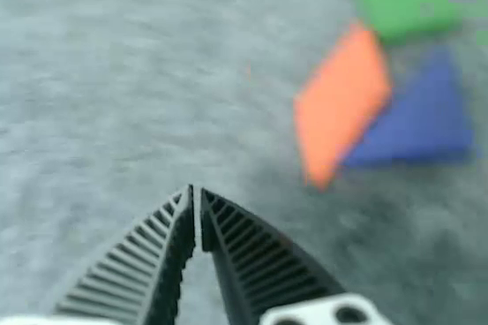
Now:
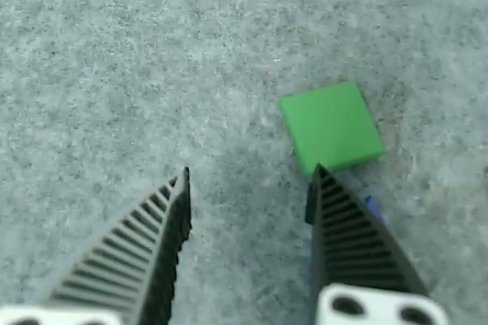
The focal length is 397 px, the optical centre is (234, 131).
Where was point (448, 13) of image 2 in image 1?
out of view
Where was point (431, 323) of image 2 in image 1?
on the gripper
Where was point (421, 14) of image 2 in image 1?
out of view
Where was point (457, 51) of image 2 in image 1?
out of view
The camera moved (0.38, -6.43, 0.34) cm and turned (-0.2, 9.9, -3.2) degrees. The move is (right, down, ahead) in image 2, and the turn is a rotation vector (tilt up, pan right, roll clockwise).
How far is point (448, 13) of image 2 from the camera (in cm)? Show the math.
Match in image 1: out of view, so can't triangulate
Estimated depth ≈ 19.5 cm
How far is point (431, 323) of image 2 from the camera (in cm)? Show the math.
Match in image 1: it moves with the camera, so can't triangulate
Estimated depth ≈ 7.1 cm
